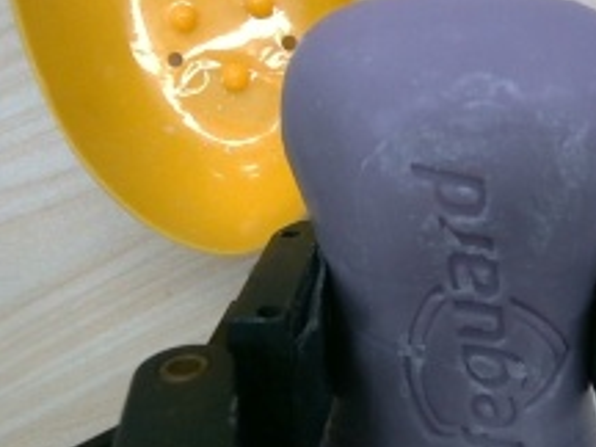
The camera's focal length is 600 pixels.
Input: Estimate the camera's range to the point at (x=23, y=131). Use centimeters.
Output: 20.2 centimeters
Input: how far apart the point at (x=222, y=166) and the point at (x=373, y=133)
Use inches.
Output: 3.8 inches
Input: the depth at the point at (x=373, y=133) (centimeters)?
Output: 7.2 centimeters
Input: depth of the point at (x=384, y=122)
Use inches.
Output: 2.8 inches
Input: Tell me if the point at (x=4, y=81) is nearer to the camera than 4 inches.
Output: no
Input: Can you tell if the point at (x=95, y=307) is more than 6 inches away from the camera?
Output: yes
